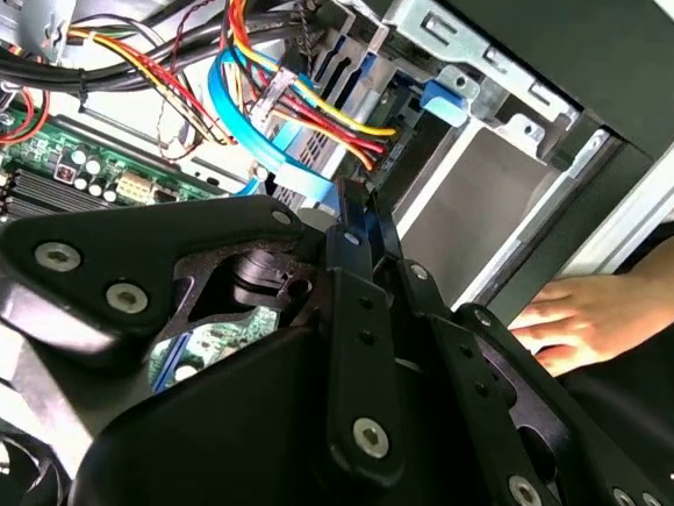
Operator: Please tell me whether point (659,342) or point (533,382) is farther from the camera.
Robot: point (659,342)
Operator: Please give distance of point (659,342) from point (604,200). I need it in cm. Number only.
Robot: 39.8
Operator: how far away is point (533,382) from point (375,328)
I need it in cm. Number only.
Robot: 4.5
